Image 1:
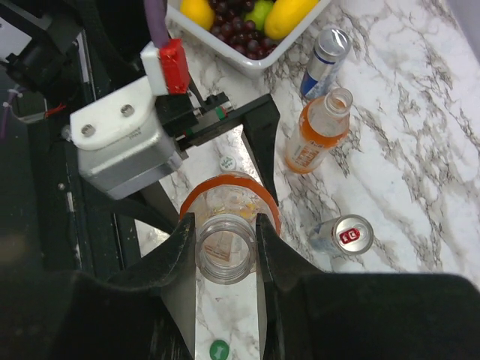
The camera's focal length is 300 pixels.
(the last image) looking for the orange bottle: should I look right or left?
Right.
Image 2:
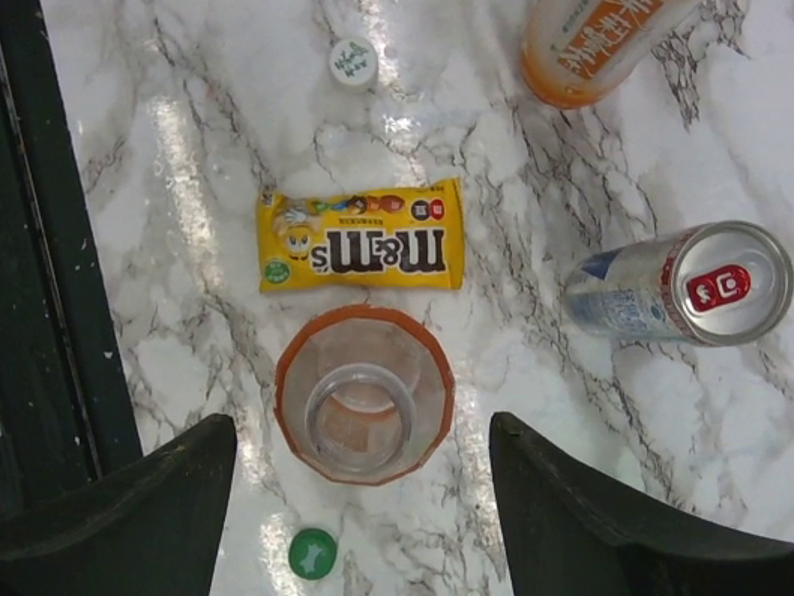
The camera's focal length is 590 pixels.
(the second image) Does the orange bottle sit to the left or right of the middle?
Right.
